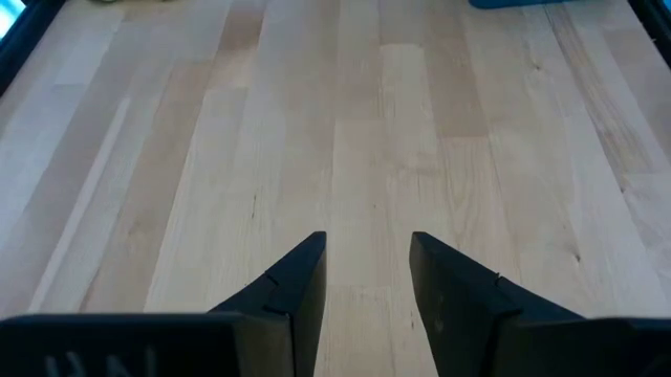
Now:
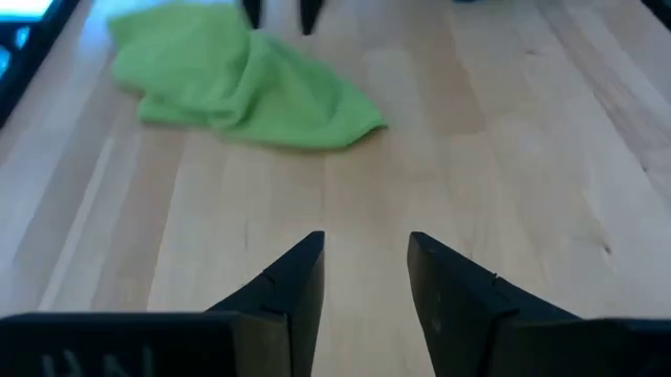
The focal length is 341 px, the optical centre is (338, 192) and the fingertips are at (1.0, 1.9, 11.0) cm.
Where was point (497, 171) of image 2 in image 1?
[491, 175]
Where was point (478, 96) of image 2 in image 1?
[482, 101]
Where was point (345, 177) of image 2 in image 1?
[350, 167]
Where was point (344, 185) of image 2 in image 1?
[349, 175]
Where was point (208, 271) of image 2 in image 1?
[213, 249]
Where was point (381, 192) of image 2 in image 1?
[382, 184]
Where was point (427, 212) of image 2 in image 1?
[423, 207]
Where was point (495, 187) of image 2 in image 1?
[488, 190]
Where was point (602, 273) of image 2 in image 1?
[570, 279]
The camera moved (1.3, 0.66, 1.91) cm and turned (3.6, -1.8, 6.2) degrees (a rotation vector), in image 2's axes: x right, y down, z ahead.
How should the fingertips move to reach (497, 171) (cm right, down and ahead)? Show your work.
Match in image 1: (491, 175)
Lens distortion: small
Without the rotation = (491, 175) rotated by (-3.6, 1.8, -6.2) degrees = (502, 179)
Parallax in y = 179 − 171 = 8 px, too small to triangulate
Depth ≈ 26.4 cm
Right of the camera = (x − centre x) × depth ÷ focal length = (497 − 338) × 26.4 ÷ 341 = 12.3 cm
Down from the camera = (y − centre y) × depth ÷ focal length = (171 − 192) × 26.4 ÷ 341 = -1.6 cm
From the fingertips = (right, down, depth) − fingertips = (12.3, -1.6, 26.4) − (1.0, 1.9, 11.0) = (11.3, -3.5, 15.4) cm
Between the fingers? no
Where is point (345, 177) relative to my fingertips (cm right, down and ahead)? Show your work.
Match in image 1: (350, 167)
Lens distortion: small
Without the rotation = (350, 167) rotated by (-3.6, 1.8, -6.2) degrees = (359, 187)
Parallax in x = 359 − 345 = 14 px
Pixels from centre = 359 − 338 = 21 px
Depth = (focal length × move right − pixels from centre × move ahead) ÷ parallax = (341 × 1.3 − 21 × 1.91) ÷ 14 = (443.3 − 40.11) ÷ 14 = 403.19 ÷ 14 = 28.8 cm
Right of the camera = (x − centre x) × depth ÷ focal length = (345 − 338) × 28.8 ÷ 341 = 0.6 cm
Down from the camera = (y − centre y) × depth ÷ focal length = (177 − 192) × 28.8 ÷ 341 = -1.3 cm
From the fingertips = (right, down, depth) − fingertips = (0.6, -1.3, 28.8) − (1.0, 1.9, 11.0) = (-0.4, -3.2, 17.8) cm
Between the fingers? no
